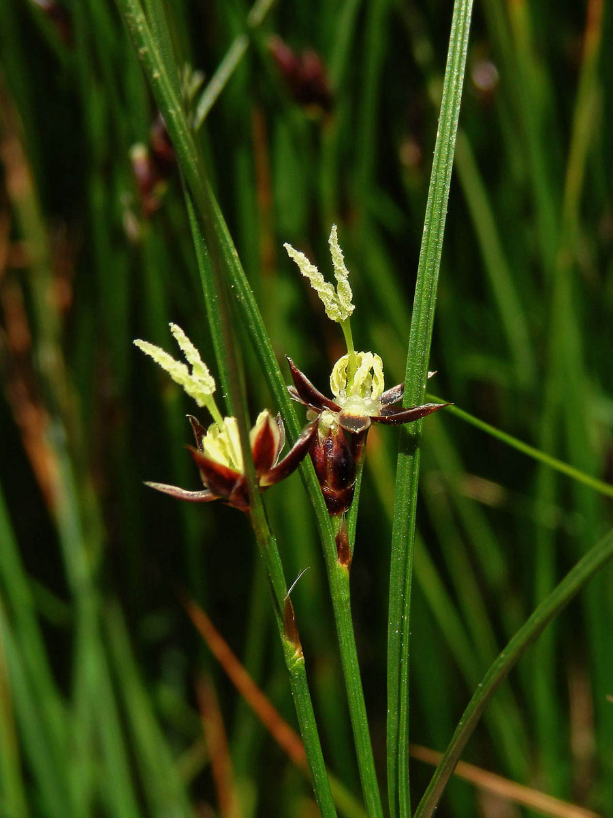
Q1. Tell me how far into the scene the slender grass stem at (266, 360) sits, measured from the camera.
A1. ~2.4 inches

Q2. Tell me how far into the scene the glossy purple-brown scale at (334, 470) sits, measured from the camera.
A2. ~2.5 inches

Q3. Tell me how far into the scene the sedge flower at (346, 392) sits, measured from the camera.
A3. ~2.6 inches

Q4. Tell me how far into the scene the point at (345, 502) sits, measured from the camera.
A4. ~2.5 inches

Q5. Tell me how far into the scene the point at (263, 451) sits, measured from the camera.
A5. ~2.4 inches

Q6. Tell me how far into the scene the point at (167, 82) sits, measured from the camera.
A6. ~2.3 inches

Q7. I want to know how far the point at (364, 392) is from the camera.
A7. ~2.6 inches

